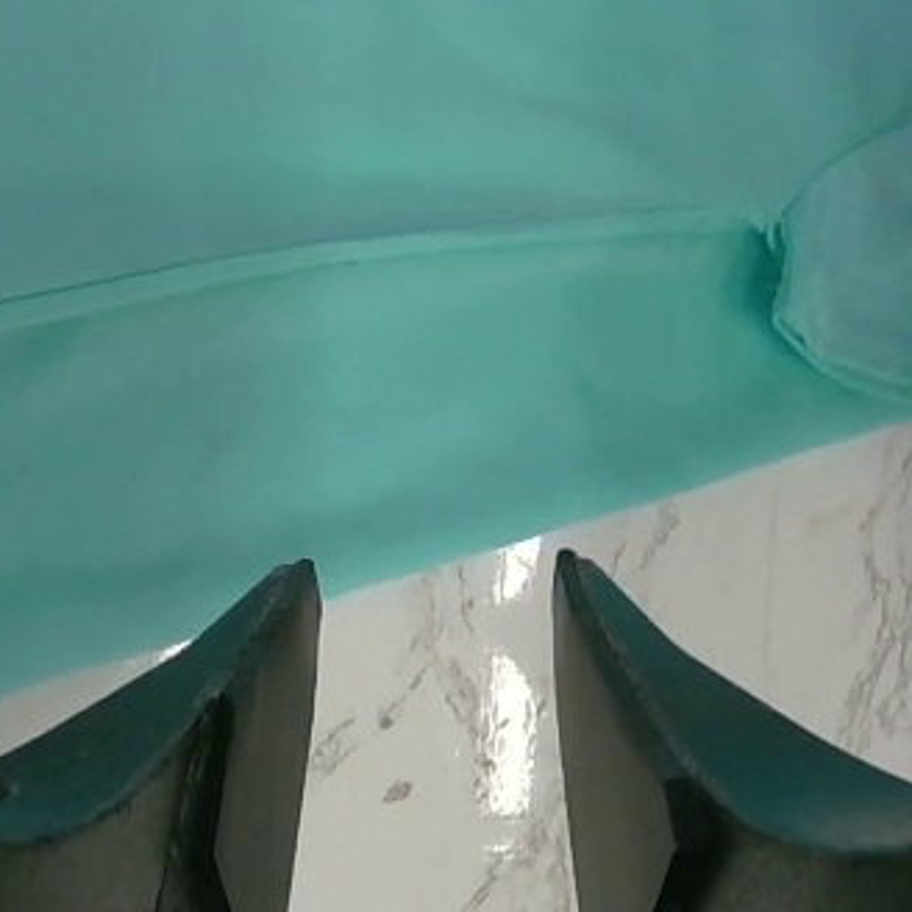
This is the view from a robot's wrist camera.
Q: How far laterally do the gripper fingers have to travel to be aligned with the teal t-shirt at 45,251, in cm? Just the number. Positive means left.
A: +10.3
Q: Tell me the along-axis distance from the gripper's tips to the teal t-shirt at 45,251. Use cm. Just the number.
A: 14.4
